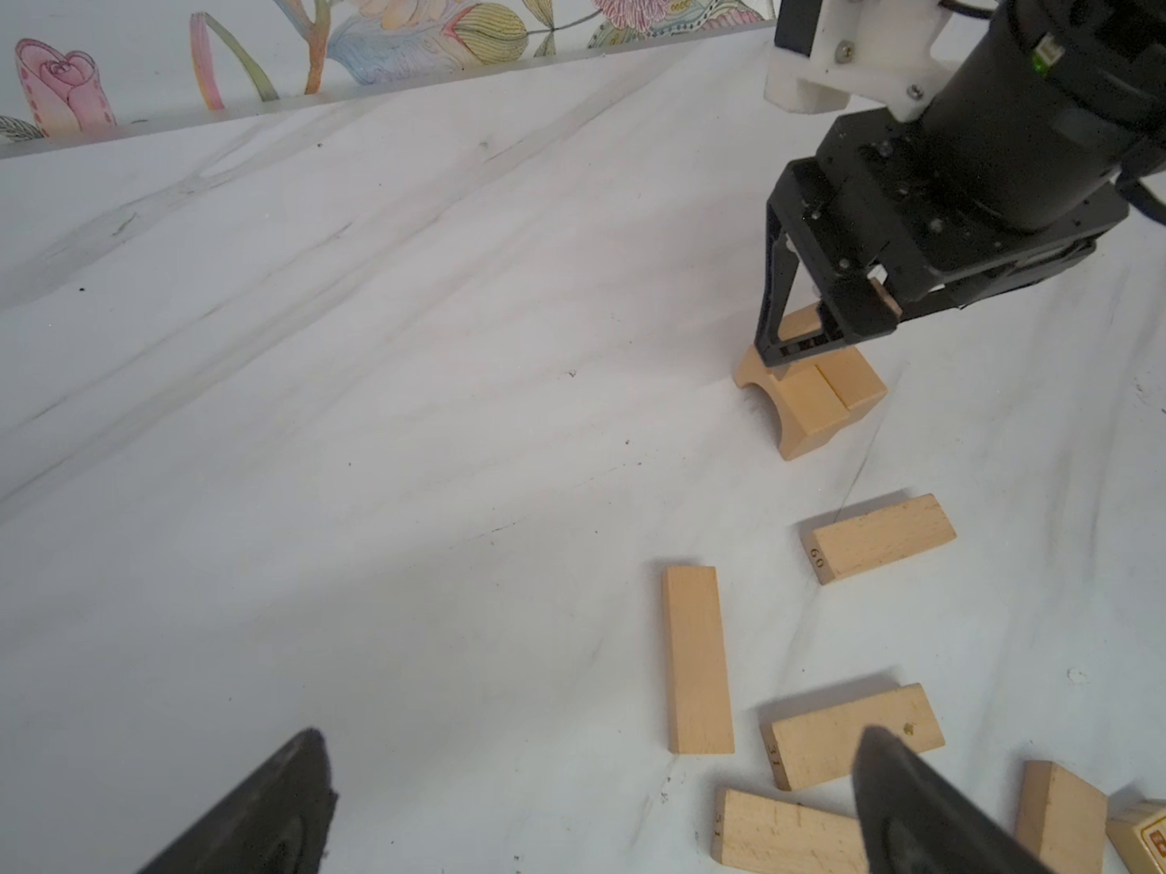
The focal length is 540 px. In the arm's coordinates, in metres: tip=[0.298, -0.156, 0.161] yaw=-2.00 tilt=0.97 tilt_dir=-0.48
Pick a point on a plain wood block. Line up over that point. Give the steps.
Plain wood block: at (772, 837)
Spot straight below the gripper: (558, 767)
Gap right in the picture ≈ 0.085 m
Gap up in the picture ≈ -0.024 m
Picture right, in the arm's axes = (cos(yaw), sin(yaw)) = (cos(-2.00), sin(-2.00)) = (-0.416, -0.909)
Picture up, in the arm's axes = (-sin(yaw), cos(yaw)) = (0.909, -0.416)
Move = gap right · picture right + gap up · picture up = 0.085 · (-0.416, -0.909) + (-0.024) · (0.909, -0.416) = (-0.057, -0.067) m
Goal = tip + move = (0.298, -0.156) + (-0.057, -0.067) = (0.241, -0.223) m
Length of the move = √((-0.057)² + (-0.067)²) = 0.088 m
Already lined up (within 0.02 m)? 0.088 ≥ 0.02, so no
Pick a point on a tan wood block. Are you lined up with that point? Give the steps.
Tan wood block: at (868, 540)
Spot straight below the gripper: (558, 767)
Gap right in the picture ≈ 0.155 m
Gap up in the picture ≈ 0.094 m
Picture right, in the arm's axes = (cos(yaw), sin(yaw)) = (cos(-2.00), sin(-2.00)) = (-0.416, -0.909)
Picture up, in the arm's axes = (-sin(yaw), cos(yaw)) = (0.909, -0.416)
Move = gap right · picture right + gap up · picture up = 0.155 · (-0.416, -0.909) + 0.094 · (0.909, -0.416) = (0.021, -0.180) m
Goal = tip + move = (0.298, -0.156) + (0.021, -0.180) = (0.319, -0.336) m
Length of the move = √(0.021² + (-0.180)²) = 0.181 m
Lined up (within 0.02 m)? 0.181 ≥ 0.02, so no
